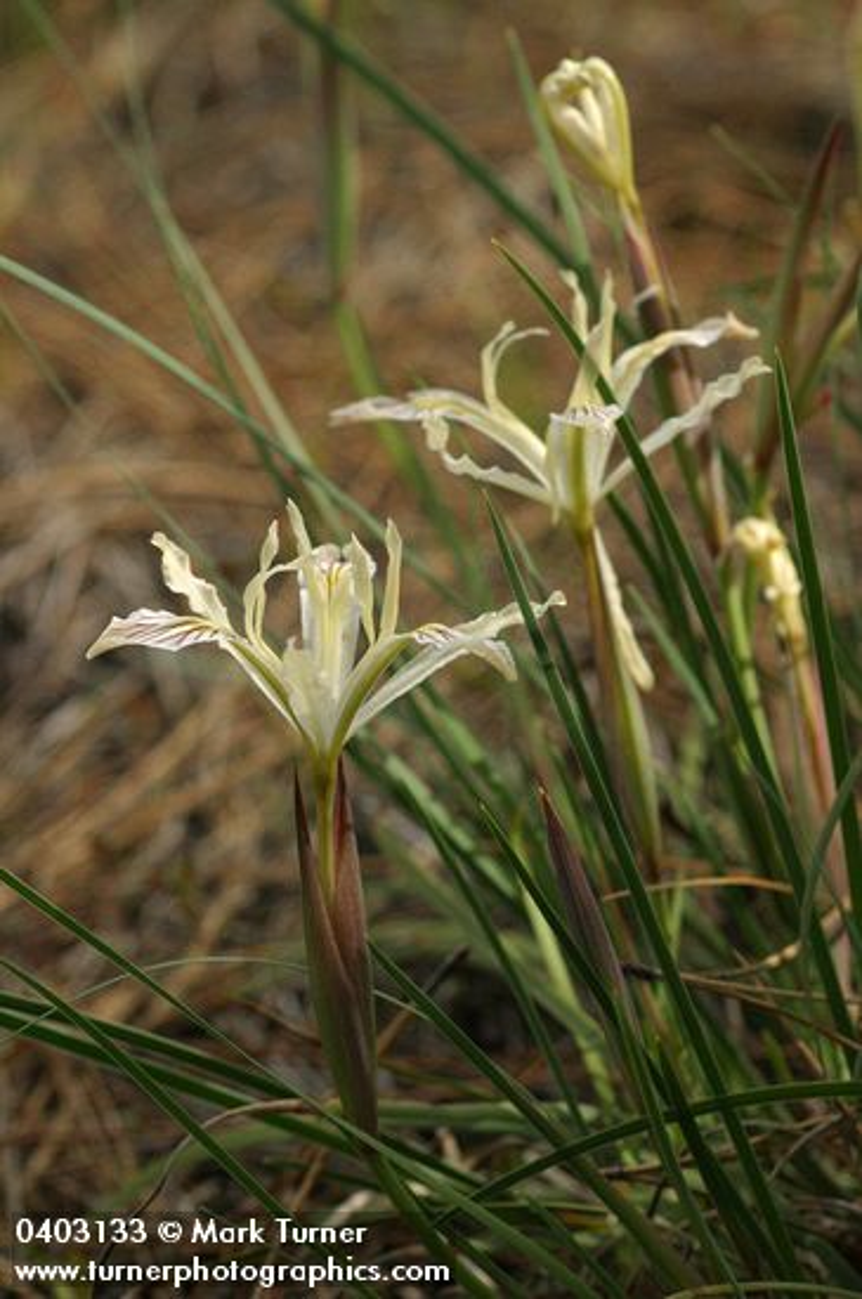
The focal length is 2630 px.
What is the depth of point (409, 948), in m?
0.57
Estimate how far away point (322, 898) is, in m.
0.37
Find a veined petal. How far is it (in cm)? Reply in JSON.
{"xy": [456, 412], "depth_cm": 42.7}
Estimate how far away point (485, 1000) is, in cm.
56.5
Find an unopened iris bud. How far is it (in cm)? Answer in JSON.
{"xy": [593, 123], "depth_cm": 44.3}
